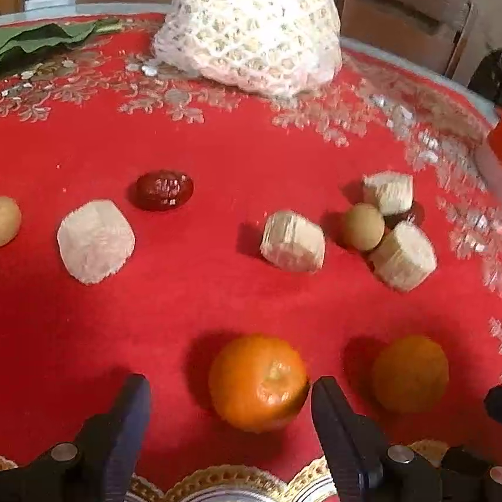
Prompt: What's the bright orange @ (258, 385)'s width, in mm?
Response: 33 mm.

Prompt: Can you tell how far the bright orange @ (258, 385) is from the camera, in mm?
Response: 111 mm.

